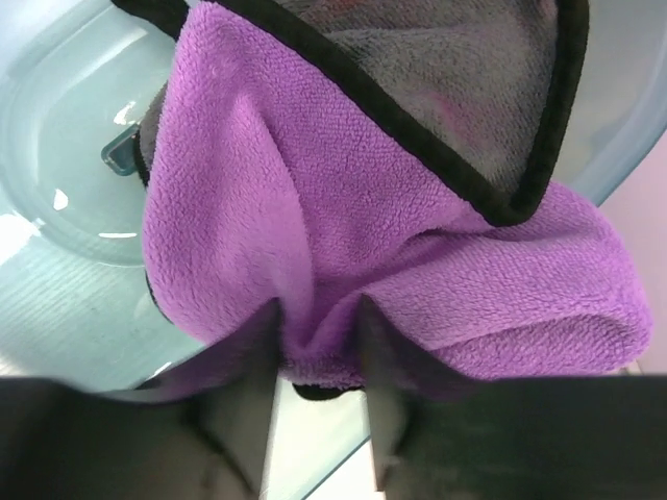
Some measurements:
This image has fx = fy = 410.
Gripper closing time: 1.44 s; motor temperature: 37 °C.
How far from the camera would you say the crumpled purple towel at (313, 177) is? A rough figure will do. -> 144 mm.
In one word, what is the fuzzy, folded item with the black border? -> Towel
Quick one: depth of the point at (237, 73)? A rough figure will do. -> 133 mm.
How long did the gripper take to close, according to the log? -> The gripper took 1.44 s to close.
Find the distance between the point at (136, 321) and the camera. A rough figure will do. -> 184 mm.
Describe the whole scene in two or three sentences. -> A purple and grey towel with black edging lies crumpled over a pale teal, see-through plastic tub. Two dark, blurry gripper fingers reach in from the bottom of the view, close to the purple cloth.
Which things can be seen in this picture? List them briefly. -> Purple and grey towel, pale teal tub, dark gripper fingers
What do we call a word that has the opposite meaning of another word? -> A word with the opposite meaning is called an antonym.
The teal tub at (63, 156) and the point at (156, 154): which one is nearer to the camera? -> The point at (156, 154).
